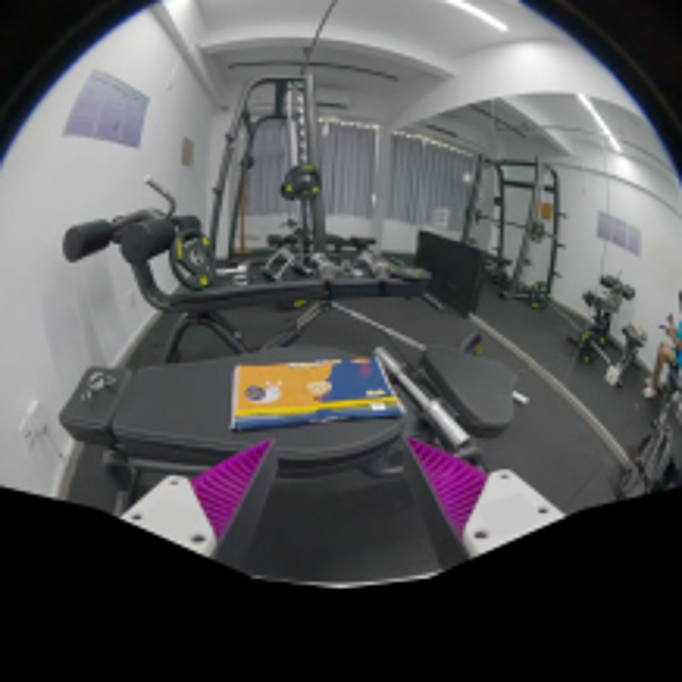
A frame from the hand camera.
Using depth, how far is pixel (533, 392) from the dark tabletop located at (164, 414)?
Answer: approx 2.07 m
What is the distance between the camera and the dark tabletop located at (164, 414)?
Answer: 0.48 m from the camera.
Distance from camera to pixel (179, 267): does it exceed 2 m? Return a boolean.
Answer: False
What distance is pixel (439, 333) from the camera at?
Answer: I'd estimate 2.24 m.
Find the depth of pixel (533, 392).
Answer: Close to 1.57 m.
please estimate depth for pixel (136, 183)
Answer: Depth: 1.29 m.
